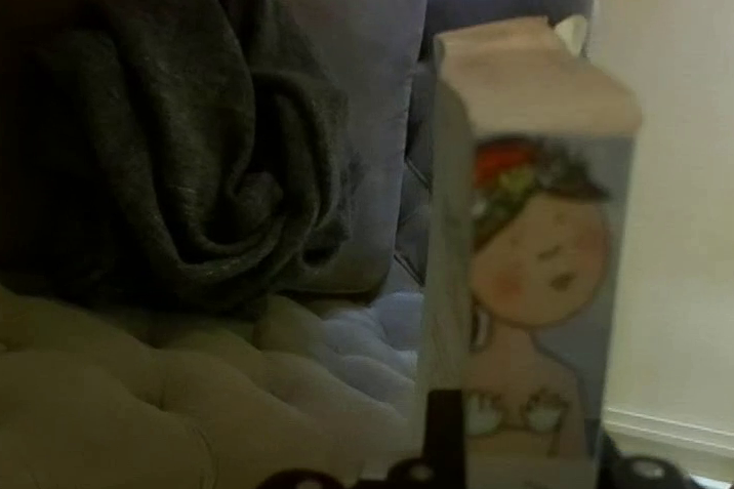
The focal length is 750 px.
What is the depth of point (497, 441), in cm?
12.3
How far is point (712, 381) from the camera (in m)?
2.232
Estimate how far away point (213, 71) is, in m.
0.741
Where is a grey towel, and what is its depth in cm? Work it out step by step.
Pixel: (192, 143)
Endpoints: (36, 145), (347, 145)
Apparent span = 347 − 36 = 311 px
Physical span ≈ 30.6 cm
Distance from the camera = focal length × physical span / apparent span = 750 × 30.6 / 311 = 73.8 cm
